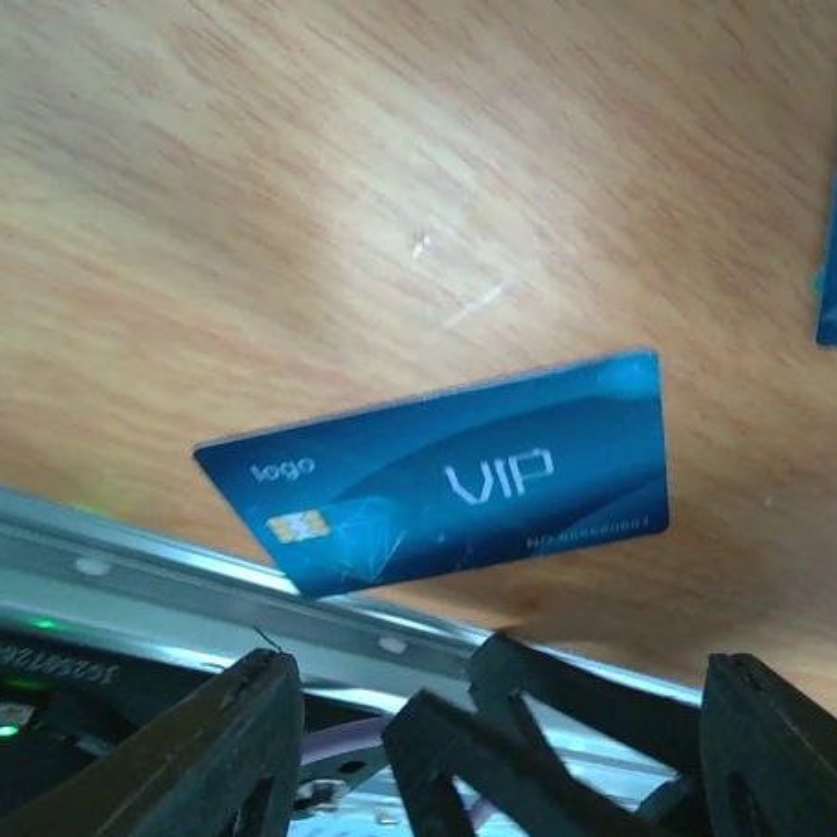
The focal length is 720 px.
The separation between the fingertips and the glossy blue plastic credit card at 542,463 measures five centimetres.
